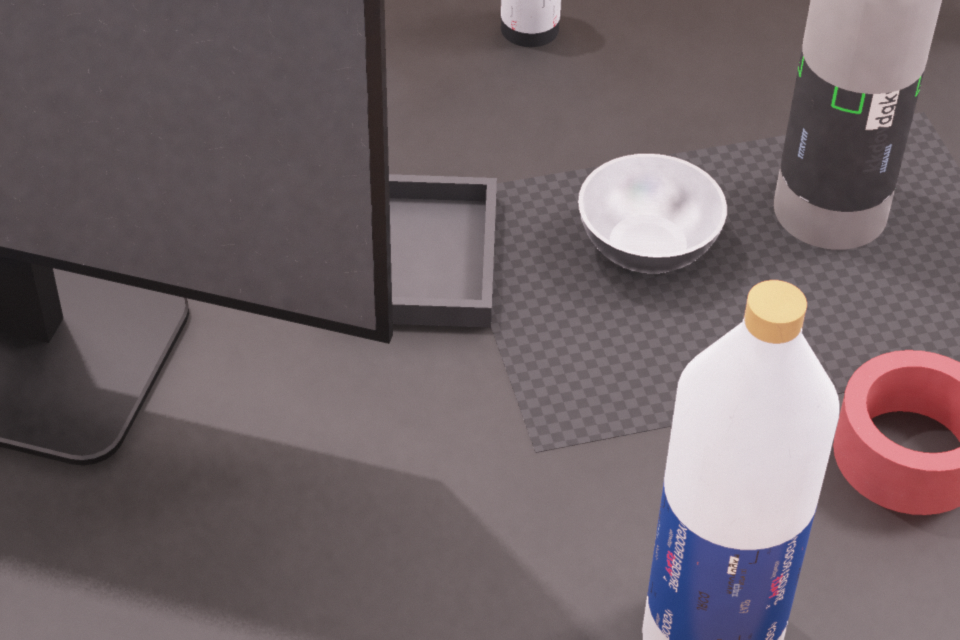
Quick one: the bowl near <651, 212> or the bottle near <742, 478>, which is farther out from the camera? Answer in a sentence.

That's the bowl.

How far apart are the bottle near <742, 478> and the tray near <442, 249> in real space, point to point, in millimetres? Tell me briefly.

Somewhere around 466 millimeters.

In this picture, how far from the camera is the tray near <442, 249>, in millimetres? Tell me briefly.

Close to 1416 millimeters.

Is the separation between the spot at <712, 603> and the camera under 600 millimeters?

no

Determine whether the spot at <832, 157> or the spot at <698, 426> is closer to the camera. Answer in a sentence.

It looks like the spot at <698, 426> is nearer.

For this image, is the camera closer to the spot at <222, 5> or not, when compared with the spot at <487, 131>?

yes

